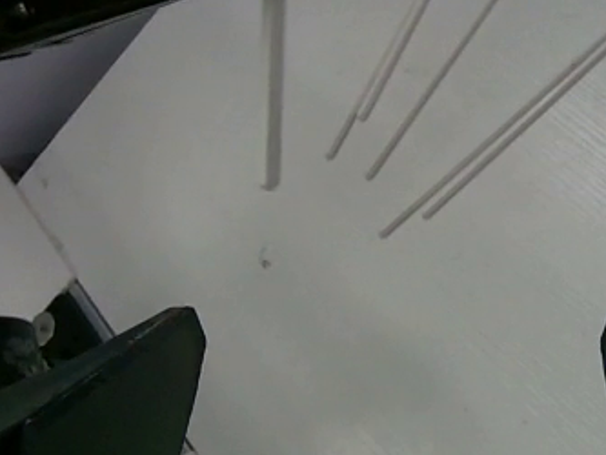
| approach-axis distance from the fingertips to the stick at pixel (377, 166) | 0.306m |
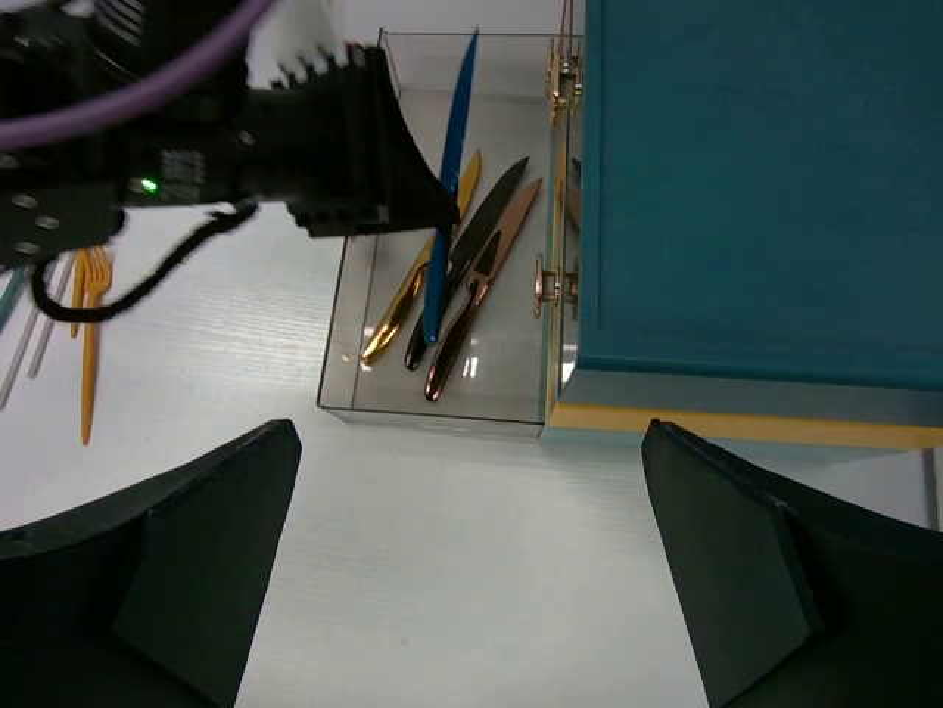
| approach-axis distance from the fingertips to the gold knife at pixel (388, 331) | 0.243m |
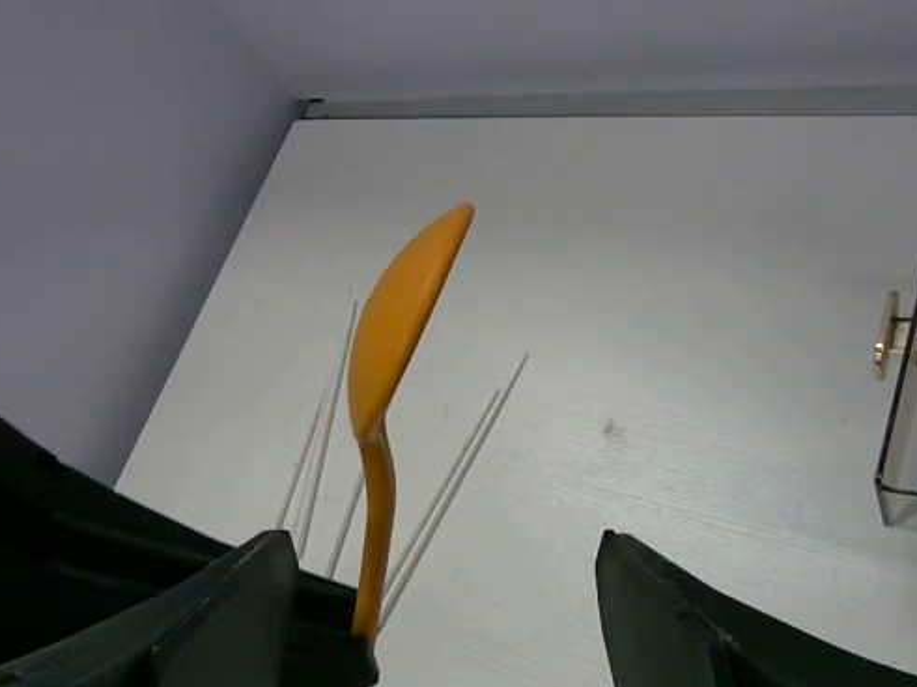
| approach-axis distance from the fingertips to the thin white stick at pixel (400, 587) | 0.192m |
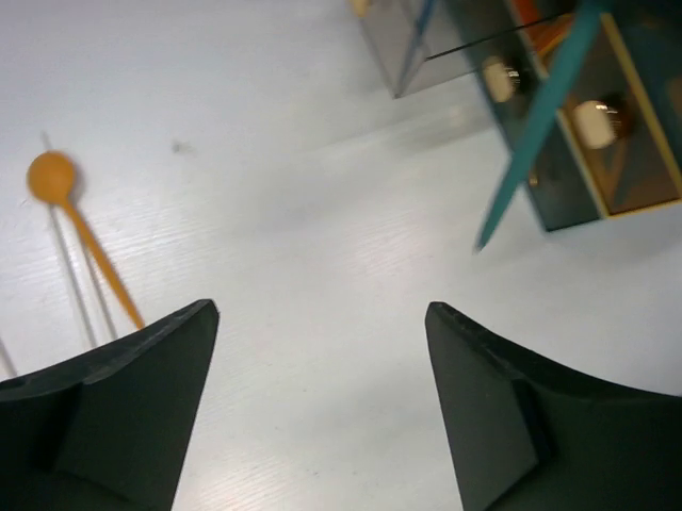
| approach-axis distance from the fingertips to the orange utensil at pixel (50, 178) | 0.184m |
